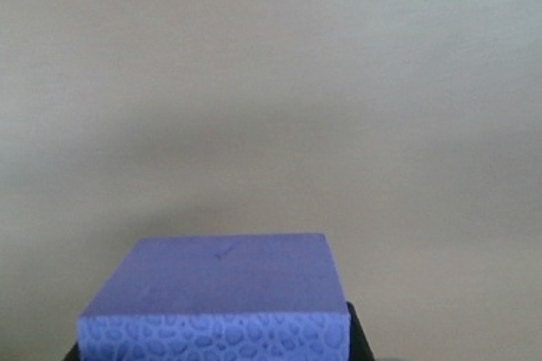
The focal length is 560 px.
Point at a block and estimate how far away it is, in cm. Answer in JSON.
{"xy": [212, 338], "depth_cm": 11.6}
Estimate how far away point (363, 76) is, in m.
0.321
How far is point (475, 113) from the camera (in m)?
0.318
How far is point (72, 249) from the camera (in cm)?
34.8
